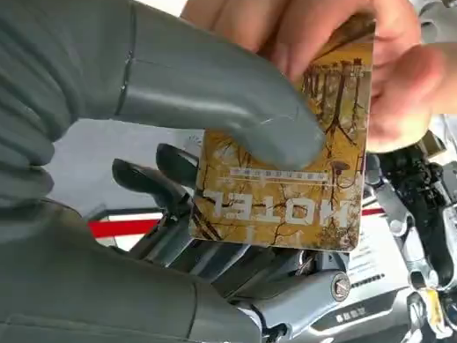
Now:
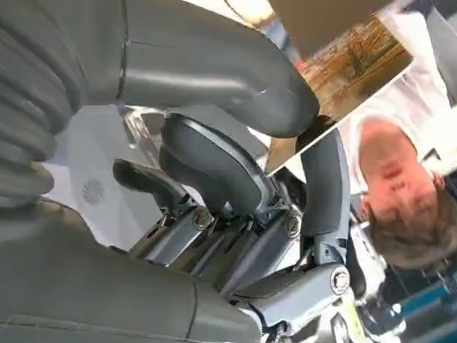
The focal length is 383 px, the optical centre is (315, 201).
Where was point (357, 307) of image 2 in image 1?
[440, 293]
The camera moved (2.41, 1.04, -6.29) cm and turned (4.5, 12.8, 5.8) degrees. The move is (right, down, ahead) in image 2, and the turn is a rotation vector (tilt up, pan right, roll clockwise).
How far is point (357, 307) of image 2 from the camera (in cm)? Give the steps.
Same point in image 1: (440, 293)
Lens distortion: small
Without the rotation = (440, 293) rotated by (-4.5, -12.8, -5.8) degrees = (362, 312)
Parallax in x = 362 − 357 = 5 px, too small to triangulate
Estimated depth ≈ 204.5 cm
